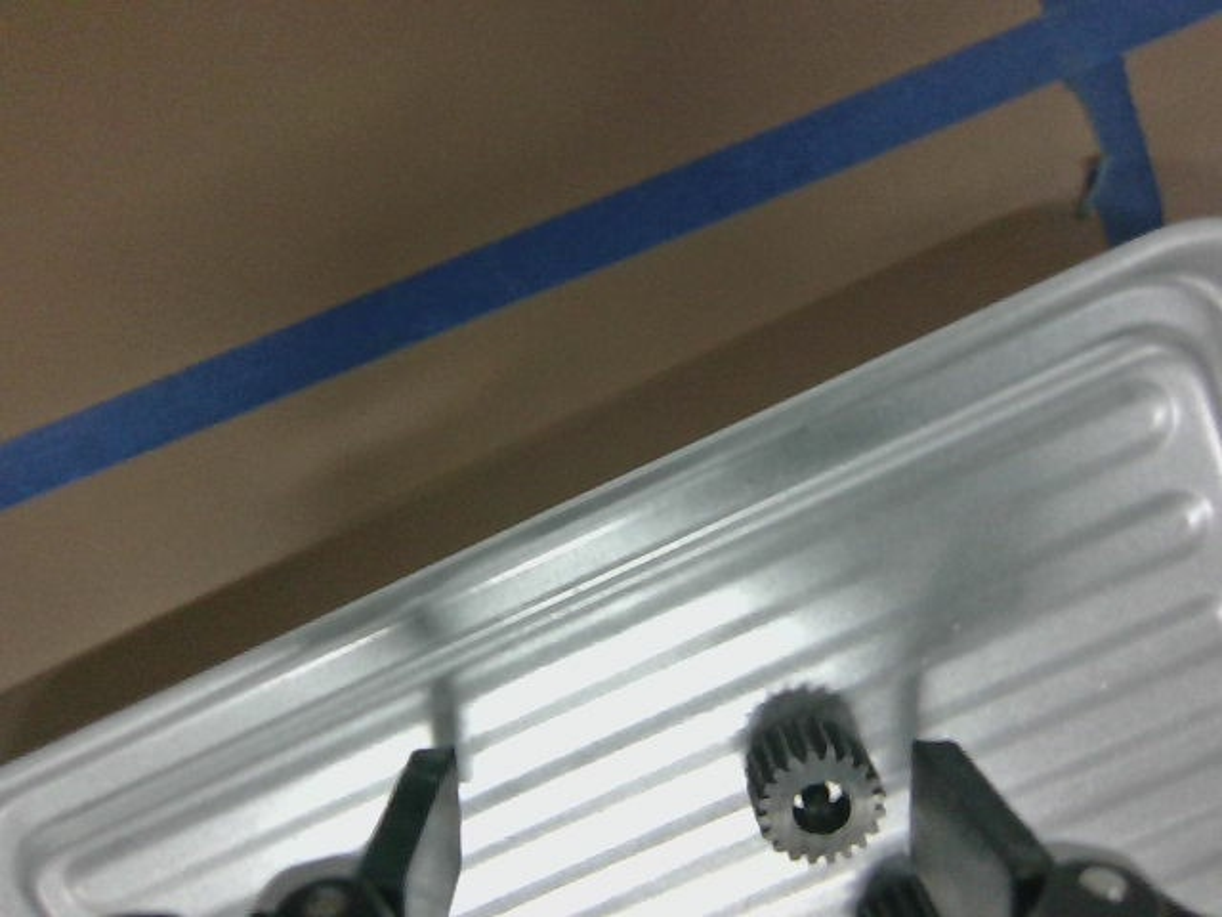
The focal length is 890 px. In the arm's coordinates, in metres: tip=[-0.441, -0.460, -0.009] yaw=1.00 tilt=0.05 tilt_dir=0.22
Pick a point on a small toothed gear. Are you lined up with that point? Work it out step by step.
Small toothed gear: at (812, 778)
Going straight down, the gripper lands at: (680, 778)
Gap right in the image ~ 0.021 m
Gap up in the image ~ 0.006 m
Image right, in the arm's axes = (cos(yaw), sin(yaw)) = (cos(1.00), sin(1.00)) = (0.540, 0.841)
Image up, in the arm's axes = (-sin(yaw), cos(yaw)) = (-0.841, 0.540)
Move = gap right * image right + gap up * image up = 0.021 * (0.540, 0.841) + 0.006 * (-0.841, 0.540) = (0.006, 0.021) m
Target = tip + move = (-0.441, -0.460) + (0.006, 0.021) = (-0.435, -0.439) m
Distance to move = sqrt(0.006**2 + 0.021**2) = 0.022 m
Lined up (within 0.02 m)? 0.022 >= 0.02, so no
